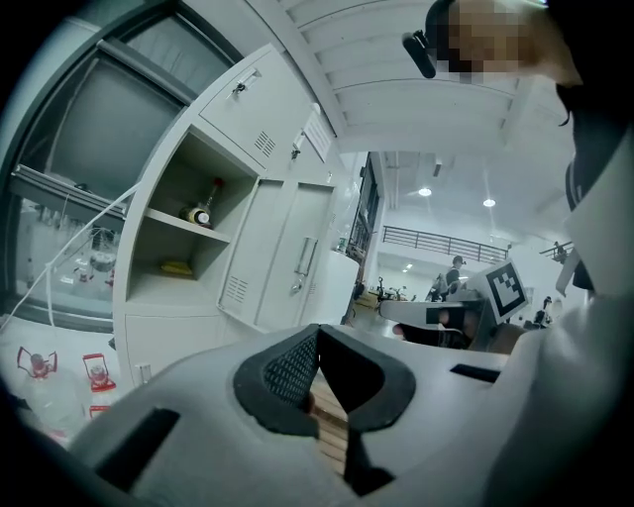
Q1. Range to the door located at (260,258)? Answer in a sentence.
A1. The depth is 38.5 centimeters.

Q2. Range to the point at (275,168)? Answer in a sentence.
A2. The depth is 47.1 centimeters.

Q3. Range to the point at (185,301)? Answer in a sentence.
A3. The depth is 31.7 centimeters.

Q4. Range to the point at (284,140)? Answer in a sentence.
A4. The depth is 46.7 centimeters.

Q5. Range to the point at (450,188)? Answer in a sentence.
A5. The depth is 412.6 centimeters.

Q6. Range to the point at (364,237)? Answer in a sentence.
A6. The depth is 465.0 centimeters.

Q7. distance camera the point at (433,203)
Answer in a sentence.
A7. That's 527.2 centimeters.

